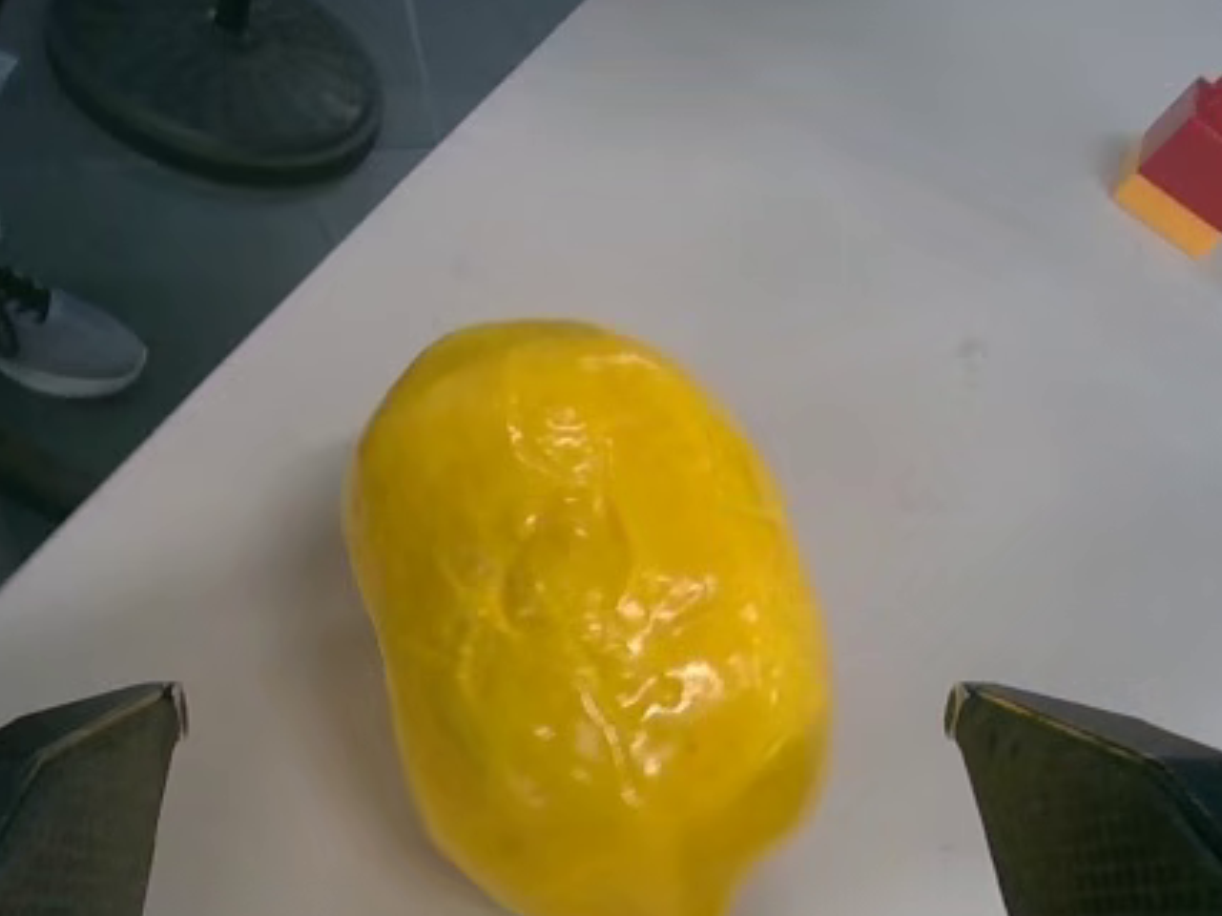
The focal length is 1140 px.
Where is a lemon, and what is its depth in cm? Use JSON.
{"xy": [590, 636], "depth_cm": 11.3}
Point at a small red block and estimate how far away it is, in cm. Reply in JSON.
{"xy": [1206, 158], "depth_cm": 29.9}
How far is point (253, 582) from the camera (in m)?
0.161
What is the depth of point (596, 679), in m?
0.111
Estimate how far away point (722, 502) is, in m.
0.128
